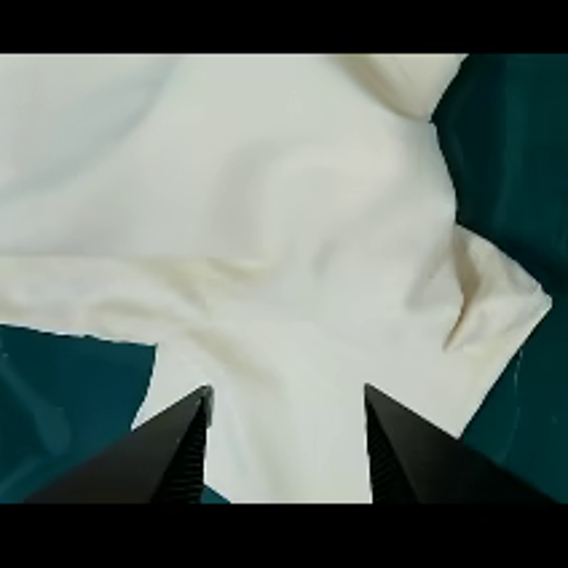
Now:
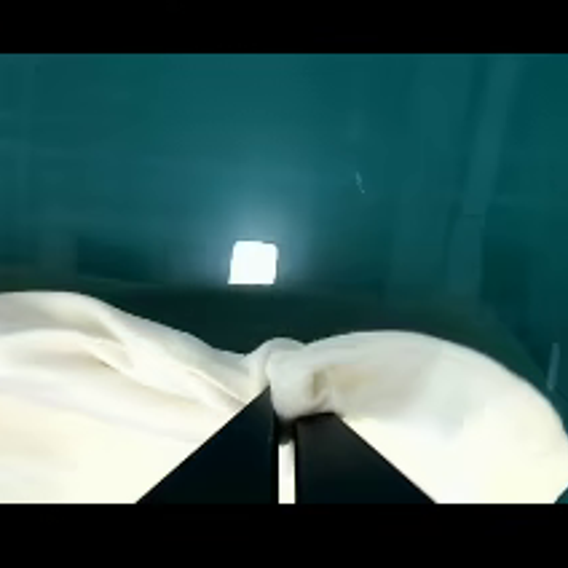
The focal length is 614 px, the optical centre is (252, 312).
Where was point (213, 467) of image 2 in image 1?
on the gripper
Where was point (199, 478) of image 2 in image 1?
on the gripper
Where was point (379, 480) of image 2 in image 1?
on the gripper
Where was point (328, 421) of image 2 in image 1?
on the gripper
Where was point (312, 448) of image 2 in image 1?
on the gripper
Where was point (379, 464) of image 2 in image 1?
on the gripper
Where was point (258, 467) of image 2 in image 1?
on the gripper
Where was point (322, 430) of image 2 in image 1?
on the gripper
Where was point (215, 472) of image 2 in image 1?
on the gripper
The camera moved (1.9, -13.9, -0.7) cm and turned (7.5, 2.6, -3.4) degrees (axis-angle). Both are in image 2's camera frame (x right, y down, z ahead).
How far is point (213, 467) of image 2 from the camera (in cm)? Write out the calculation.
Same point in image 1: it moves with the camera, so can't triangulate
Depth by eye ≈ 11.5 cm
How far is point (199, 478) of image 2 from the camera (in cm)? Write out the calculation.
Same point in image 1: it moves with the camera, so can't triangulate
Depth by eye ≈ 11.1 cm
